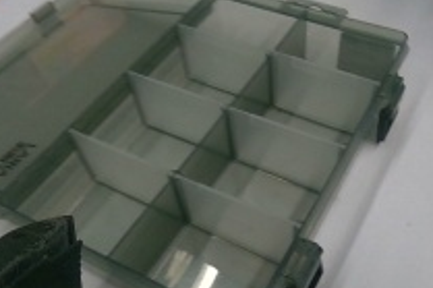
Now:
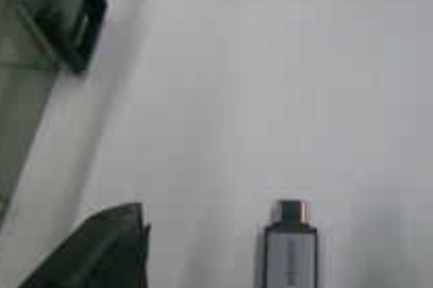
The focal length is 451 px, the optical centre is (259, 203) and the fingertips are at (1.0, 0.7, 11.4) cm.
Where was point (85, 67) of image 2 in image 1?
[385, 140]
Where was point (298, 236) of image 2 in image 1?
out of view
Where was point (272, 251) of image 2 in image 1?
out of view
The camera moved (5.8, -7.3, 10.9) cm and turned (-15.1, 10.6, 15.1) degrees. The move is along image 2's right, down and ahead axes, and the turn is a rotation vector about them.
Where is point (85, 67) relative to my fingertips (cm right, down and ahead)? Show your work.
Same point in image 1: (385, 140)
Lens distortion: small
With the camera's turn undone = (385, 140) rotated by (15.1, -10.6, -15.1) degrees = (268, -6)
Shift in x = 268 - 85 = 183 px
Pixels from centre = 268 - 259 = 9 px
Depth = (focal length × move right - pixels from centre × move ahead) / shift = (451 × 5.8 - 9 × 10.9) / 183 = (2615.8 - 98.1) / 183 = 2517.7 / 183 = 13.8 cm
Right of the camera = (x - centre x) × depth / focal length = (85 - 259) × 13.8 / 451 = -5.3 cm
Down from the camera = (y - centre y) × depth / focal length = (67 - 203) × 13.8 / 451 = -4.2 cm
Offset = (right, down, depth) - fingertips = (-5.3, -4.2, 13.8) - (1.0, 0.7, 11.4) = (-6.3, -4.9, 2.4) cm
If I closed now, would that point be between the fingertips? no
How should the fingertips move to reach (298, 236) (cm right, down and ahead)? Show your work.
Same point in image 1: out of view, so can't triangulate
Estimated depth ≈ 12.0 cm
Right of the camera = (x - centre x) × depth / focal length = (298 - 259) × 12.0 / 451 = 1.0 cm
Down from the camera = (y - centre y) × depth / focal length = (236 - 203) × 12.0 / 451 = 0.9 cm
Offset = (right, down, depth) - fingertips = (1.0, 0.9, 12.0) - (1.0, 0.7, 11.4) = (0.0, 0.2, 0.6) cm
If I closed now, would that point be between the fingertips? maybe
